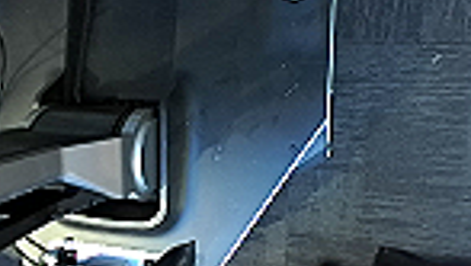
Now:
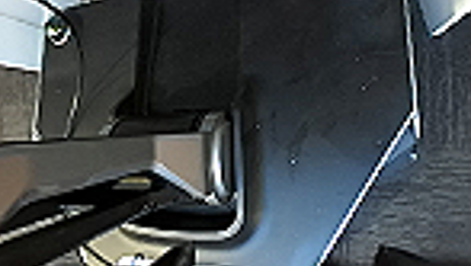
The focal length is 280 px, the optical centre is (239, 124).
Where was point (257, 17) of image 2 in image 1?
[193, 10]
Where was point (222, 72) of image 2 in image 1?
[158, 62]
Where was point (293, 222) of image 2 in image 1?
[213, 213]
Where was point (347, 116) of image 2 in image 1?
[269, 120]
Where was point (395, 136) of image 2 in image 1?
[309, 140]
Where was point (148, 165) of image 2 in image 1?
[57, 176]
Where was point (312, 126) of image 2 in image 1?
[237, 126]
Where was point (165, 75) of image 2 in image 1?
[99, 58]
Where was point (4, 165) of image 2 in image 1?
out of view
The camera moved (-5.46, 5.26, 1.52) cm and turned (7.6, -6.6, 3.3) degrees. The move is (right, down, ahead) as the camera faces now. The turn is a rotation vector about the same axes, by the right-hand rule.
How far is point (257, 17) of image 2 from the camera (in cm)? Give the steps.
Match in image 1: (193, 10)
Lens distortion: small
Without the rotation = (193, 10) rotated by (-7.6, 6.6, -3.3) degrees = (222, 54)
Disparity in y = 54 - 17 = 37 px
Pixels from centre = 54 - 124 = -70 px
Depth = (focal length * move down - pixels from centre * move ahead) / disparity = (280 * 5.26 - (-70) * 1.52) / 37 = (1472.8 - (-106.4)) / 37 = 1579.2 / 37 = 42.7 cm
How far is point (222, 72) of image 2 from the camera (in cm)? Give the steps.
Match in image 1: (158, 62)
Lens distortion: small
Without the rotation = (158, 62) rotated by (-7.6, 6.6, -3.3) degrees = (191, 105)
Disparity in y = 105 - 72 = 33 px
Pixels from centre = 105 - 124 = -19 px
Depth = (focal length * move down - pixels from centre * move ahead) / disparity = (280 * 5.26 - (-19) * 1.52) / 33 = (1472.8 - (-28.88)) / 33 = 1501.68 / 33 = 45.5 cm
